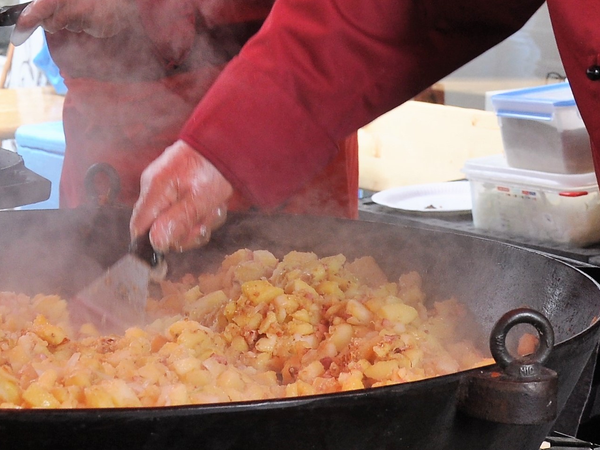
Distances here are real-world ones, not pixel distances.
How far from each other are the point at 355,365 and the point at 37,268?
0.55 m

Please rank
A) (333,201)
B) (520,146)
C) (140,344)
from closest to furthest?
1. (140,344)
2. (333,201)
3. (520,146)

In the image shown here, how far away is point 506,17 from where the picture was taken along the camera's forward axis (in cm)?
142

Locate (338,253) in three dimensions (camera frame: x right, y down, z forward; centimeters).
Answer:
(4, 3, 139)

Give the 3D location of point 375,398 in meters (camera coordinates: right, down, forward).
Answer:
(0.04, 0.10, 0.72)

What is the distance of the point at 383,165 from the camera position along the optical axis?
11.7 feet

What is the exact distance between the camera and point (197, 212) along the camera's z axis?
1.25 metres

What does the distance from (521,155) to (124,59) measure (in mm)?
916

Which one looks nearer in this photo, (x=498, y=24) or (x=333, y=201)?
(x=498, y=24)

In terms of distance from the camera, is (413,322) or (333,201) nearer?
(413,322)

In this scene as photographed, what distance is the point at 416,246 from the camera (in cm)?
135

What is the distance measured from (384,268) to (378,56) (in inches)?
9.6

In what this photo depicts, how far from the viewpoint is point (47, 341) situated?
1060mm

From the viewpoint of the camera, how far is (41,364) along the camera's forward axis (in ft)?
3.27

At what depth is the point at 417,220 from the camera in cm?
271

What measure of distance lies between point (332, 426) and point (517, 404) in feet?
0.37

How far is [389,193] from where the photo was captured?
2.84 m

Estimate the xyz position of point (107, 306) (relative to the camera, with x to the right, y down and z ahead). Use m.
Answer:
(-0.20, 0.08, 1.27)

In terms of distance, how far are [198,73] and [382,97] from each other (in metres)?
0.48

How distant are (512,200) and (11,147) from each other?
2.32 m

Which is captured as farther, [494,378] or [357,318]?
[357,318]

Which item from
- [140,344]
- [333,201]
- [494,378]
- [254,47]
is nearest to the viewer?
[494,378]

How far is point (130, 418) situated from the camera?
68 cm
